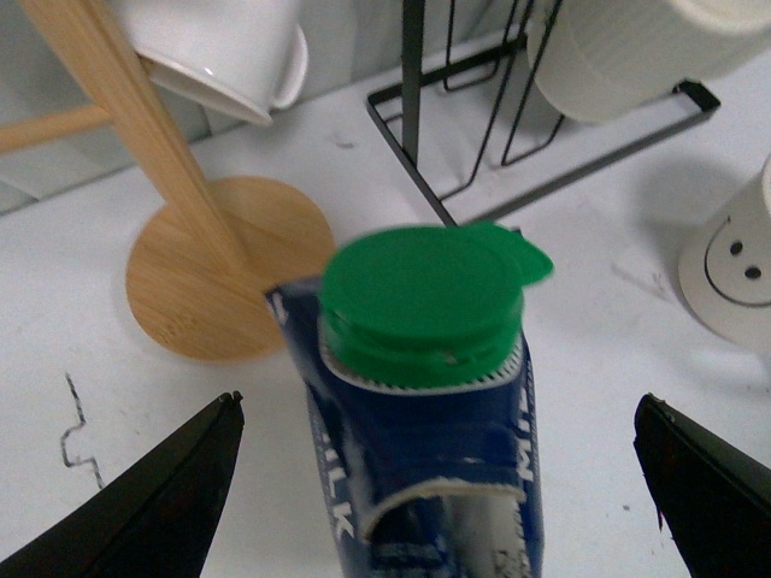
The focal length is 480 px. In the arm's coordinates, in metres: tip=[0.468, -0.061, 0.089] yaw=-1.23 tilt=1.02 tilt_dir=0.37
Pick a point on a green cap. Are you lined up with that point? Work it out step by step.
Green cap: at (423, 301)
Going straight down, the gripper lands at: (427, 397)
Error right in the image ≈ -0.002 m
Error up in the image ≈ 0.003 m
Image right, in the arm's axes = (cos(yaw), sin(yaw)) = (cos(-1.23), sin(-1.23)) = (0.334, -0.942)
Image up, in the arm's axes = (-sin(yaw), cos(yaw)) = (0.942, 0.334)
Move = error right * image right + error up * image up = -0.002 * (0.334, -0.942) + 0.003 * (0.942, 0.334) = (0.002, 0.003) m
New position = tip + move = (0.468, -0.061) + (0.002, 0.003) = (0.470, -0.058) m
Distance to move = sqrt(0.002^2 + 0.003^2) = 0.004 m
Lined up (within 0.02 m)? 0.004 < 0.02, so yes
